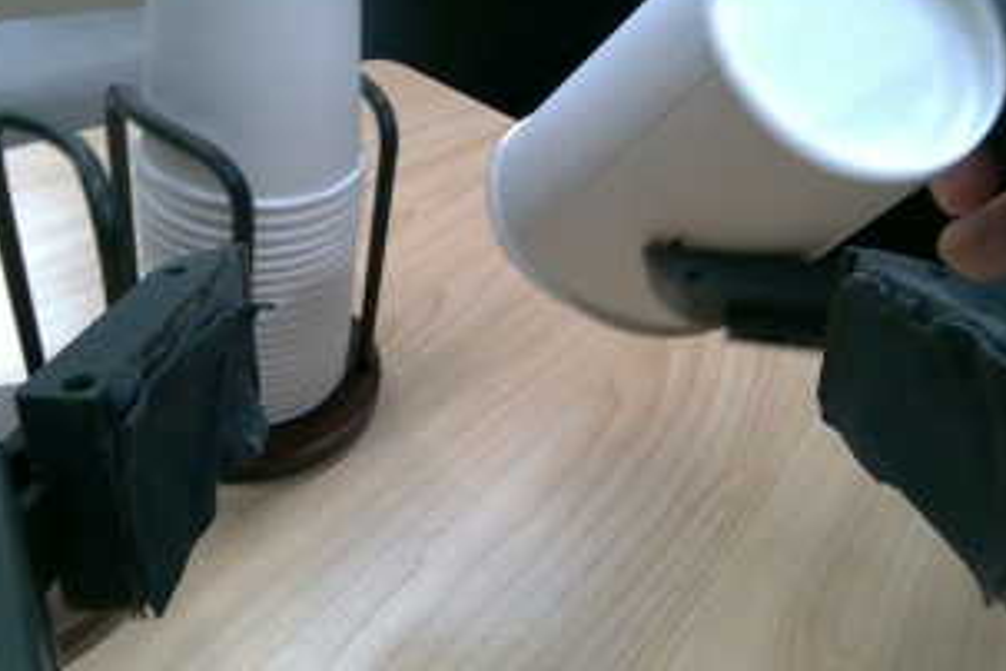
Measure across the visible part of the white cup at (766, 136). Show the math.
Actual size ≈ 5.7 cm
Edge pixels: (641, 9), (855, 226)
Apparent size = √((855 - 641)² + (226 - 9)²) = 305 px
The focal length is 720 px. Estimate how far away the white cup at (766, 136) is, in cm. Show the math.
Distance from the camera = focal length × actual size / apparent size = 720 × 5.7 / 305 = 13.5 cm
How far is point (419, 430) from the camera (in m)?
0.300
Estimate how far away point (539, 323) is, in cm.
37.0
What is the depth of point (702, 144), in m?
0.129
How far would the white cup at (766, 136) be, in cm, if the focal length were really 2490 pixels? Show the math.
Distance from the camera = focal length × actual size / apparent size = 2490 × 5.7 / 305 = 46.5 cm
